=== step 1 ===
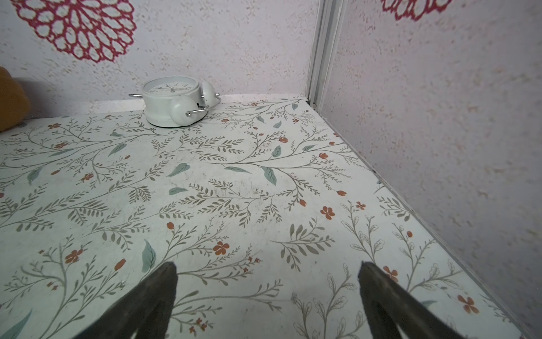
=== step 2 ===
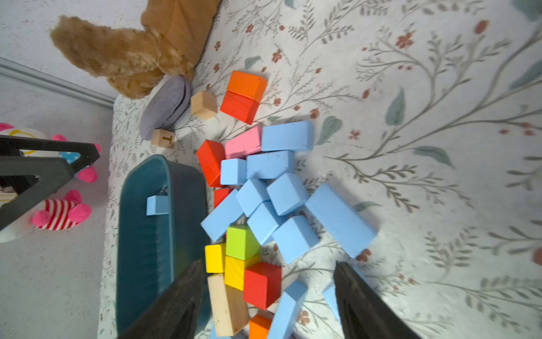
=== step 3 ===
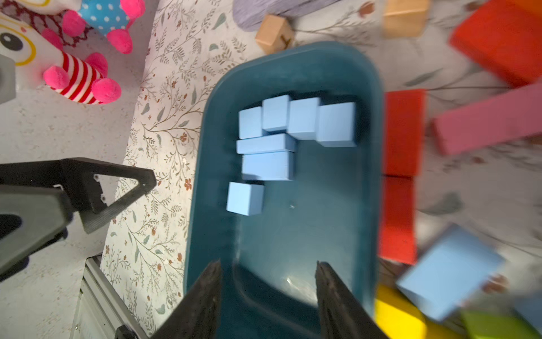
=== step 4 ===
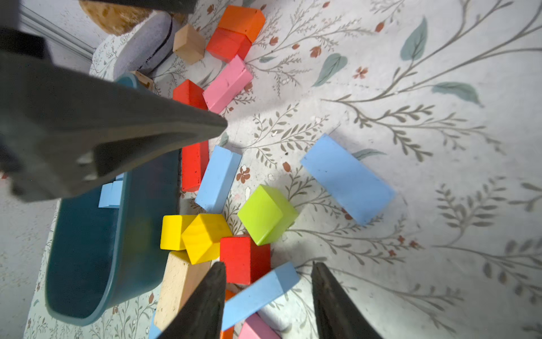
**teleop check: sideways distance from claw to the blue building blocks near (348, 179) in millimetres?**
52 millimeters right

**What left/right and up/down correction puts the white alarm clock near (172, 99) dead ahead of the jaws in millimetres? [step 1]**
170 millimeters left; 37 millimeters up

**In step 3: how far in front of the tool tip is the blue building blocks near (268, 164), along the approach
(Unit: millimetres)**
122 millimeters

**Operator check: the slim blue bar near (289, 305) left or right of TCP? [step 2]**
right

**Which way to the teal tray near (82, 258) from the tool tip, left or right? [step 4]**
left

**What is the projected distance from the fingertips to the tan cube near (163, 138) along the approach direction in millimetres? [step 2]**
283 millimeters

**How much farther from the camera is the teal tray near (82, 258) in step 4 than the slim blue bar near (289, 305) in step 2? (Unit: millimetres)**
72 millimeters

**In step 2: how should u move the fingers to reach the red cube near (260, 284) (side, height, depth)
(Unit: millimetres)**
10 millimeters left; 99 millimeters down; 60 millimeters forward

